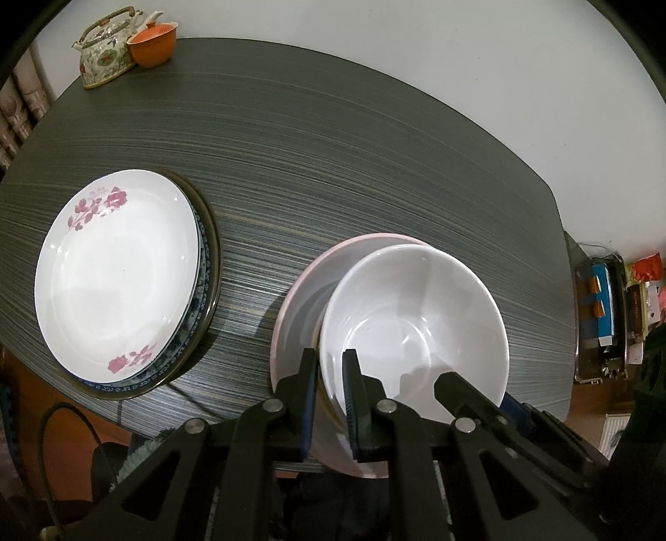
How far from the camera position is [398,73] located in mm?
335

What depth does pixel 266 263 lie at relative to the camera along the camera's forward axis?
0.198m

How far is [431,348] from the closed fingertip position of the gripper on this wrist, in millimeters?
72

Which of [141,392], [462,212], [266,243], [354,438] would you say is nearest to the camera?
[354,438]

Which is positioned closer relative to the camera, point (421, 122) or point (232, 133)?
point (232, 133)

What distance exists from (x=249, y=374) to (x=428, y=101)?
498 millimetres

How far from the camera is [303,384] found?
3.45 inches

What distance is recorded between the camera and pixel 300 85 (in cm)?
27.3

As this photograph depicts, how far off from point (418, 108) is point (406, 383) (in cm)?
41.0

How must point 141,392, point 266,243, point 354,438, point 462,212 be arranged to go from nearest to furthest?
point 354,438
point 141,392
point 266,243
point 462,212

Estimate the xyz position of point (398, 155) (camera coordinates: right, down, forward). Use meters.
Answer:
(0.081, -0.161, 0.274)

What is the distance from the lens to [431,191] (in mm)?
272

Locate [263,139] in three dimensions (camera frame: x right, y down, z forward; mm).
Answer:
(-71, -157, 231)

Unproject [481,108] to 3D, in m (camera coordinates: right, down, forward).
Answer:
(0.295, -0.354, 0.346)

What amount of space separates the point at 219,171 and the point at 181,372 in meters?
0.179

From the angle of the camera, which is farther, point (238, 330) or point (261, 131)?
point (261, 131)

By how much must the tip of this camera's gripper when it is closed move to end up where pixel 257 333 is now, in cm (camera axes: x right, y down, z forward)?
(-5.4, -0.2, 5.2)

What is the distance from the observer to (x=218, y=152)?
0.213 meters

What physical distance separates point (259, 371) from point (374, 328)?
0.089 metres

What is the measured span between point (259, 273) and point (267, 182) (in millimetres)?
90

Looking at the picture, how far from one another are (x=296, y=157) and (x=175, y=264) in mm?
156

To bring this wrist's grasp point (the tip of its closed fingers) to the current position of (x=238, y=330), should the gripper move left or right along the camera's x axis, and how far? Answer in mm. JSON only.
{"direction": "left", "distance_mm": 68}

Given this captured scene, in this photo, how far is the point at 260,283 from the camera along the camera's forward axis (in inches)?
7.60

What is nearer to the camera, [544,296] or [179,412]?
[179,412]

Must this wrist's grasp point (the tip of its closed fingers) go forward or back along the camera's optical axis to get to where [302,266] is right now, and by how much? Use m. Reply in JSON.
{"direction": "forward", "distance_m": 0.075}

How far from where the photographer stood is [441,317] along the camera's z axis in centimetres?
15.5

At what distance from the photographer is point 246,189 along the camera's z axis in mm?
210
